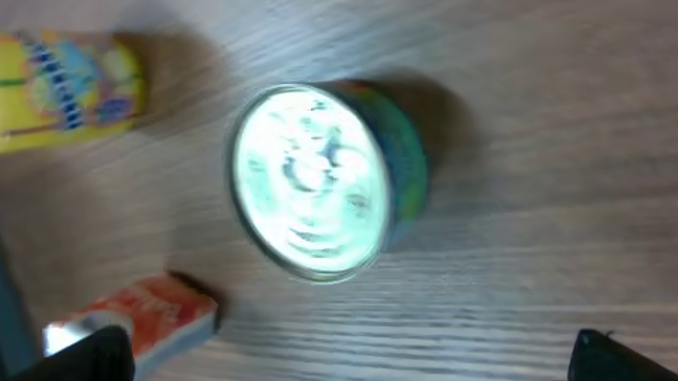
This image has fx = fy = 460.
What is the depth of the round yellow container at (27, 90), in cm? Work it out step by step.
Physical size ≈ 5.3 cm
Edge pixels: (25, 32), (25, 147)
Size in the image = 147 - 32 = 115 px
Distance = focal length · physical size / size in the image = 460 · 5.3 / 115 = 21.2 cm
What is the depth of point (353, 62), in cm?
17.9
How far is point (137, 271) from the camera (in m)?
0.308
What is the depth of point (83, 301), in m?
0.369
